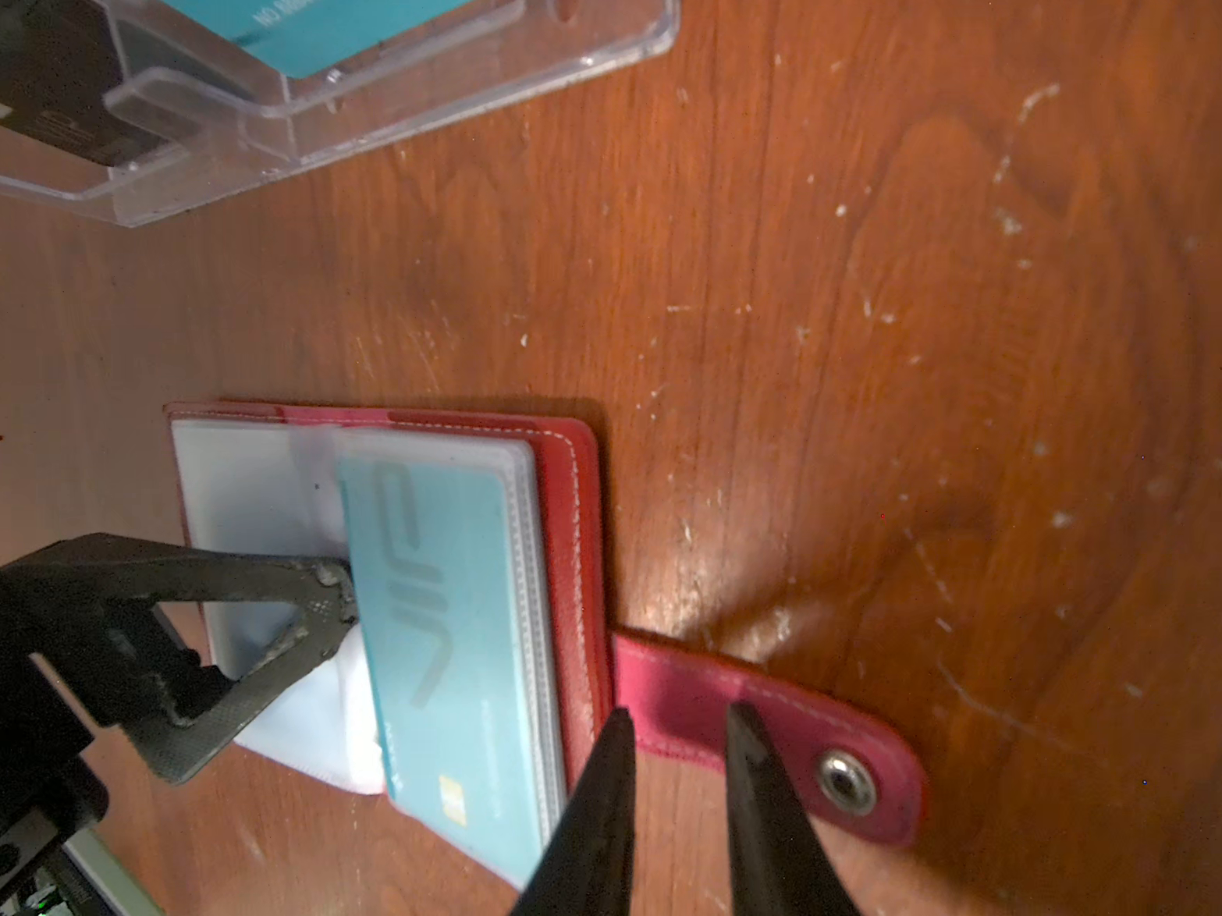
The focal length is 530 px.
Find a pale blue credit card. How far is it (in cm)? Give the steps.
Pixel: (463, 696)
Endpoints: (427, 435), (487, 866)
Span in the image = √((487 − 427)² + (866 − 435)²) = 435 px
True span ≈ 9.0 cm
Depth = focal length × true span / span in the image = 530 × 9.0 / 435 = 11.0 cm
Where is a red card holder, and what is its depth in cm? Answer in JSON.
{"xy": [676, 687], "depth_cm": 9.9}
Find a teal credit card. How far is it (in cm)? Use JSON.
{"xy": [301, 23], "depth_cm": 10.1}
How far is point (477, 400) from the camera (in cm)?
11.2
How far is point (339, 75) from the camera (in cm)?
11.2
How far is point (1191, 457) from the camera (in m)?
0.063
